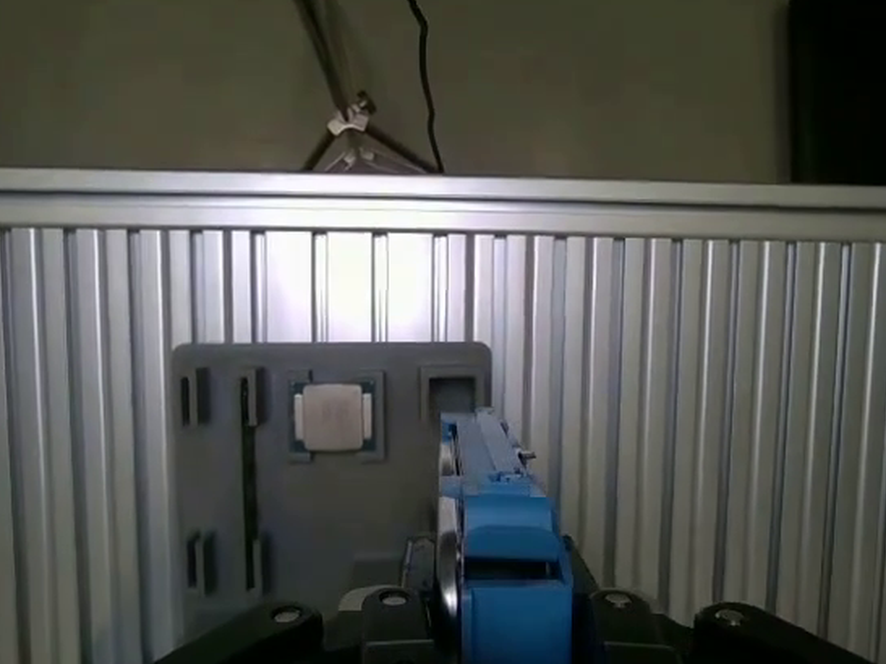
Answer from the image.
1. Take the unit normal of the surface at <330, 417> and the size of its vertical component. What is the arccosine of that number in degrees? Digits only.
0
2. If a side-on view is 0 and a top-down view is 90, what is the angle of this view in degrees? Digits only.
87
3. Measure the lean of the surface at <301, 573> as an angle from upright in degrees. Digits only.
89
